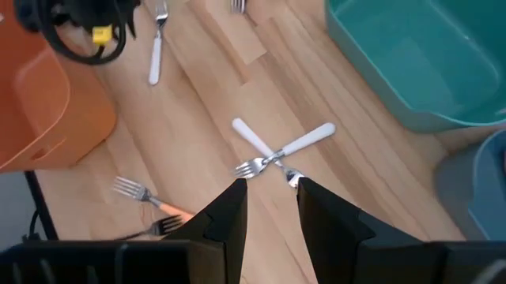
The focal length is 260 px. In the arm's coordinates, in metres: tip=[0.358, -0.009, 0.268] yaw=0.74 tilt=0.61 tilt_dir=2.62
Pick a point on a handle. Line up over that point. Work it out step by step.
Handle: pixel (326, 130)
Spot straight below the gripper: (298, 196)
Error right in the image ~ 0.045 m
Error up in the image ~ 0.095 m
Image right, in the arm's axes = (cos(yaw), sin(yaw)) = (cos(0.74), sin(0.74)) = (0.738, 0.674)
Image up, in the arm's axes = (-sin(yaw), cos(yaw)) = (-0.674, 0.738)
Move = error right * image right + error up * image up = 0.045 * (0.738, 0.674) + 0.095 * (-0.674, 0.738) = (-0.031, 0.100) m
Target = tip + move = (0.358, -0.009) + (-0.031, 0.100) = (0.327, 0.091) m
Distance to move = sqrt((-0.031)**2 + 0.100**2) = 0.105 m
Lined up already (within 0.02 m)? 0.105 >= 0.02, so no
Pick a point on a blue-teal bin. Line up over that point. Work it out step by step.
Blue-teal bin: pixel (422, 46)
Spot straight below the gripper: (298, 196)
Error right in the image ~ 0.190 m
Error up in the image ~ 0.217 m
Image right, in the arm's axes = (cos(yaw), sin(yaw)) = (cos(0.74), sin(0.74)) = (0.738, 0.674)
Image up, in the arm's axes = (-sin(yaw), cos(yaw)) = (-0.674, 0.738)
Move = error right * image right + error up * image up = 0.190 * (0.738, 0.674) + 0.217 * (-0.674, 0.738) = (-0.006, 0.288) m
Target = tip + move = (0.358, -0.009) + (-0.006, 0.288) = (0.352, 0.279) m
Distance to move = sqrt((-0.006)**2 + 0.288**2) = 0.288 m
Lined up already (within 0.02 m)? 0.288 >= 0.02, so no
